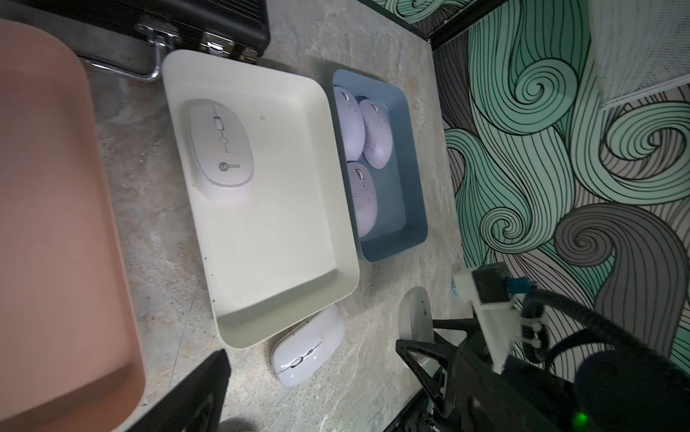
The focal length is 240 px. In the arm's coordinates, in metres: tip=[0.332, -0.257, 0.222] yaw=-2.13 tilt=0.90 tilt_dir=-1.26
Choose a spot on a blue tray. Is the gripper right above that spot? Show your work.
Blue tray: pixel (399, 231)
Spot straight below the gripper: (215, 300)
Error right in the image ≈ 0.310 m
Error up in the image ≈ 0.093 m
Image right, in the arm's axes = (cos(yaw), sin(yaw)) = (cos(-2.13), sin(-2.13)) = (-0.531, -0.848)
Image up, in the arm's axes = (-sin(yaw), cos(yaw)) = (0.848, -0.531)
Move = error right × image right + error up × image up = 0.310 × (-0.531, -0.848) + 0.093 × (0.848, -0.531) = (-0.086, -0.312) m
New position = tip + move = (0.332, -0.257) + (-0.086, -0.312) = (0.246, -0.569) m
Distance to move = √((-0.086)² + (-0.312)²) = 0.324 m
Lined up (within 0.02 m)? 0.324 ≥ 0.02, so no
